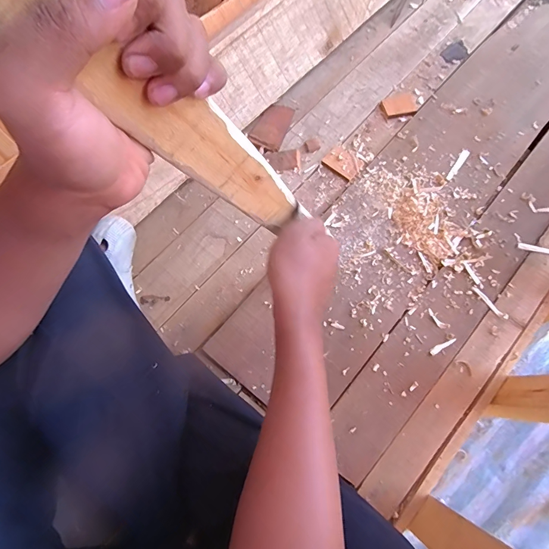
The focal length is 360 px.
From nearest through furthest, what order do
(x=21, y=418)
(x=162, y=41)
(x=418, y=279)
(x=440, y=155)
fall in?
(x=162, y=41) < (x=21, y=418) < (x=418, y=279) < (x=440, y=155)

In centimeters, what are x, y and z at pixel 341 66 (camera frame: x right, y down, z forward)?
(13.0, -40.2, 70.2)

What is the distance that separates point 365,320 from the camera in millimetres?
547

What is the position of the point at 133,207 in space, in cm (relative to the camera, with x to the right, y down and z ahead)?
(-22.1, -10.5, 56.8)

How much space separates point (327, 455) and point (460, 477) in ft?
2.902

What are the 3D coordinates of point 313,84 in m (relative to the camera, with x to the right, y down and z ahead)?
(0.074, -0.361, 0.691)

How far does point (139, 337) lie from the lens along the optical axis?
0.399 meters

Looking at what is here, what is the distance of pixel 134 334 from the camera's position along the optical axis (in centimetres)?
39.7

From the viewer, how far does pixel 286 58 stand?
0.654 metres

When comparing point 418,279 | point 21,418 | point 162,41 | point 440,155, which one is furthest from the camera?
point 440,155

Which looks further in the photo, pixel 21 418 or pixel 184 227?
pixel 184 227

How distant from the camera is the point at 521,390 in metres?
0.482

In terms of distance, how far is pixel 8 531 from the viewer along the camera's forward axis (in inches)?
13.74

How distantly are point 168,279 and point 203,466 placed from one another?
0.906 ft

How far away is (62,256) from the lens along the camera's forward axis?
0.241 m

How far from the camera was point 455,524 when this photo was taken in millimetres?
405

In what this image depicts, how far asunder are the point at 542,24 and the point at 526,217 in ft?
1.505

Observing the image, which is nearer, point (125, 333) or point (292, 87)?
point (125, 333)

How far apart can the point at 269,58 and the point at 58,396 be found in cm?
61.0

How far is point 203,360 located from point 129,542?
0.223 meters

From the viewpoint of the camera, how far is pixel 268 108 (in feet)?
2.154

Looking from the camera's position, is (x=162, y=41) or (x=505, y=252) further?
(x=505, y=252)

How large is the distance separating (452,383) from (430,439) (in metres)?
0.084
